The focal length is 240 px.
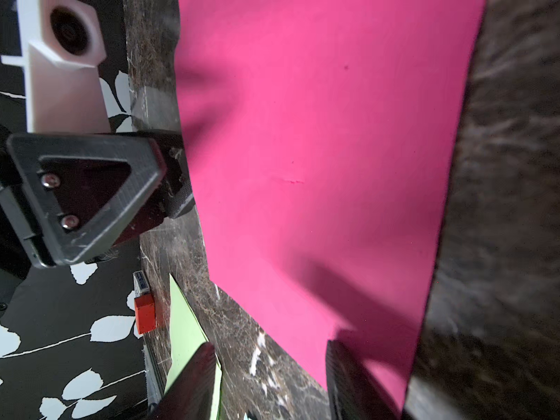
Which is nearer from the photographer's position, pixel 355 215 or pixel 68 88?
pixel 355 215

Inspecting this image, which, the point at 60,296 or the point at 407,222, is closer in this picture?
the point at 407,222

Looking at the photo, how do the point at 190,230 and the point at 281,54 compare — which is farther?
the point at 190,230

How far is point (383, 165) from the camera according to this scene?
72 millimetres

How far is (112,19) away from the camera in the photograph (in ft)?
1.278

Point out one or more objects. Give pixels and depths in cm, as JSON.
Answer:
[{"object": "light green paper", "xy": [186, 342], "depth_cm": 26.4}]

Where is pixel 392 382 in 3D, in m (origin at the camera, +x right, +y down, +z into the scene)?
(0.037, 0.053, 0.079)

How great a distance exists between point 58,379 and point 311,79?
0.769 metres

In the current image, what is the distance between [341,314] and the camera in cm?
9.1

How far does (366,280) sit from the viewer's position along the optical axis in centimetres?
8.1

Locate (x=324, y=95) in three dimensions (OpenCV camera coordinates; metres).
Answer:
(0.015, -0.036, 0.081)

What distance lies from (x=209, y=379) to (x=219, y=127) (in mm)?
113

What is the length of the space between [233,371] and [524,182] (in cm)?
19.4

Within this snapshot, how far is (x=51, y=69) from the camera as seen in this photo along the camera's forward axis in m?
0.122

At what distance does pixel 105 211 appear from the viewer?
10.3 centimetres

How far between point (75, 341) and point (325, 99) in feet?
2.299

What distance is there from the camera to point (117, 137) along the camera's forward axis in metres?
0.098

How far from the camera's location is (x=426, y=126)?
0.208 feet
